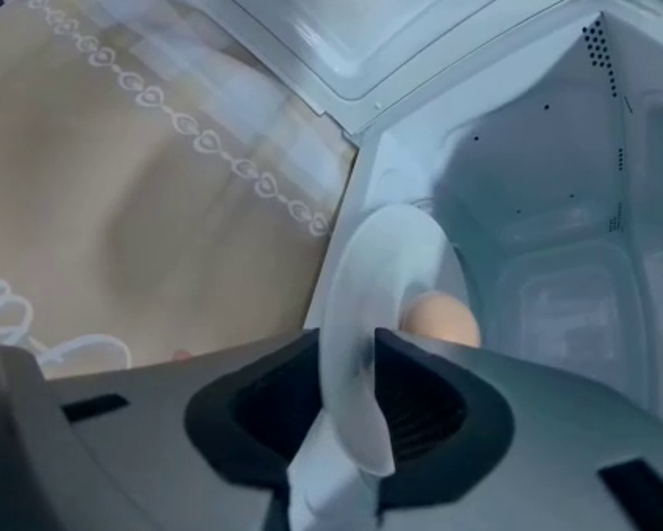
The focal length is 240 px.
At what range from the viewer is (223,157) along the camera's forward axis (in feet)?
0.445

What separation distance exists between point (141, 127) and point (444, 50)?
0.197m

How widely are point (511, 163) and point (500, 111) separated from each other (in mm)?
57

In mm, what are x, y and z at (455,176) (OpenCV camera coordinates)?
(116, -81, 192)

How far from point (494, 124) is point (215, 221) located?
0.212 m

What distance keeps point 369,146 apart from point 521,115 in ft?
0.410

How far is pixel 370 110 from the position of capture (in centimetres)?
16.5

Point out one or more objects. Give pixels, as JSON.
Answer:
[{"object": "food", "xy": [442, 323]}]

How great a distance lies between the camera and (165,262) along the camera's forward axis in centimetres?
11.3

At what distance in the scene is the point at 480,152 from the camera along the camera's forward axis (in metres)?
0.164

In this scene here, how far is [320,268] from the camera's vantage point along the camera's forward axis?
170 millimetres

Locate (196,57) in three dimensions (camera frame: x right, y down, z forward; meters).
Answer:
(-0.101, -0.141, 0.116)

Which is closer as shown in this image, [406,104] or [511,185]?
[406,104]

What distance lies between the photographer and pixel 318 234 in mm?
173

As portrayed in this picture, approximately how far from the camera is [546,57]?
74 mm

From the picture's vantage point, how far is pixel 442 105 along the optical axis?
0.136 meters

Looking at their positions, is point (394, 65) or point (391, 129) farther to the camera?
point (391, 129)

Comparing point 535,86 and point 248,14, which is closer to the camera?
point 535,86
